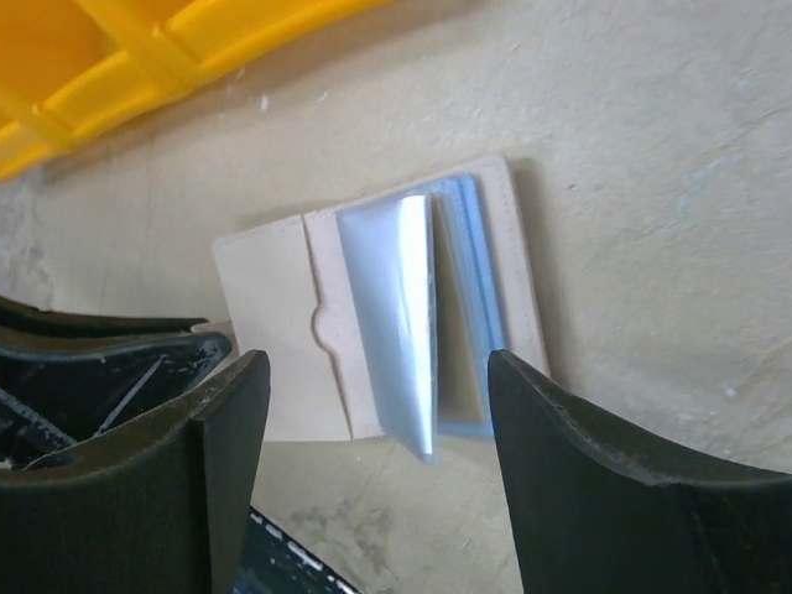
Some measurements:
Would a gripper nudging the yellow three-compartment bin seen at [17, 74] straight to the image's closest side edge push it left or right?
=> left
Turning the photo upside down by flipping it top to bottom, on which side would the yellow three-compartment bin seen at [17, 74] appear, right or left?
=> left
